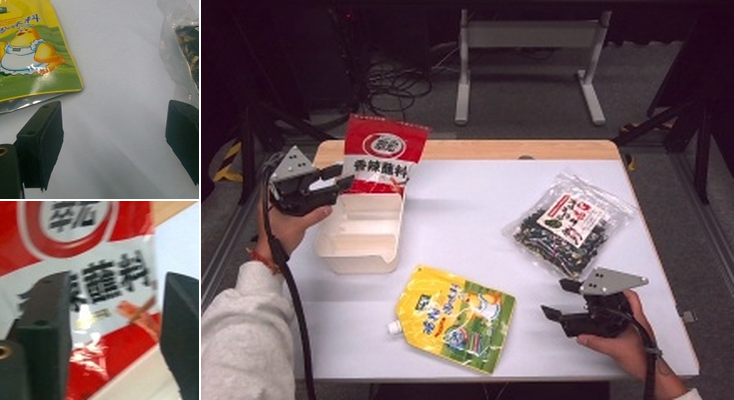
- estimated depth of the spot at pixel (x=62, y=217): 20cm
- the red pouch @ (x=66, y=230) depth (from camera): 20cm
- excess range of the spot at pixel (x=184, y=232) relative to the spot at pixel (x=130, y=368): 21cm
